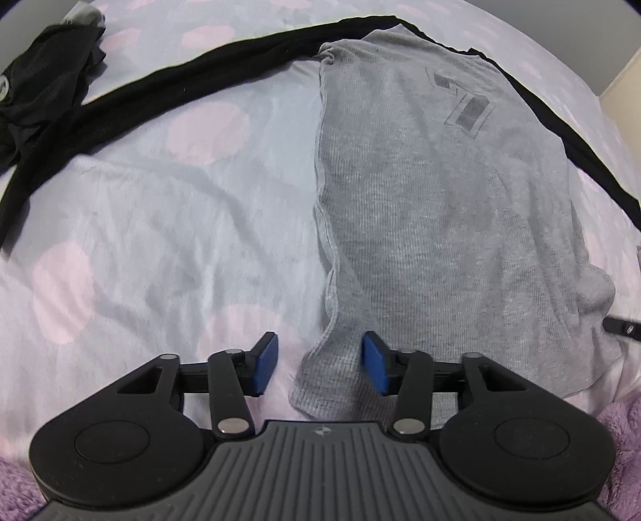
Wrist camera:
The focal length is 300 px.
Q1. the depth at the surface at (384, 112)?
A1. about 249 millimeters

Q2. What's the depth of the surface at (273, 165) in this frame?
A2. about 208 millimeters

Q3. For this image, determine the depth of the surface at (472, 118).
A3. about 281 millimeters

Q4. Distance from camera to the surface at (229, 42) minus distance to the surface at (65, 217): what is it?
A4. about 98 millimeters

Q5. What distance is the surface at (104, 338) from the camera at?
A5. about 144 millimeters

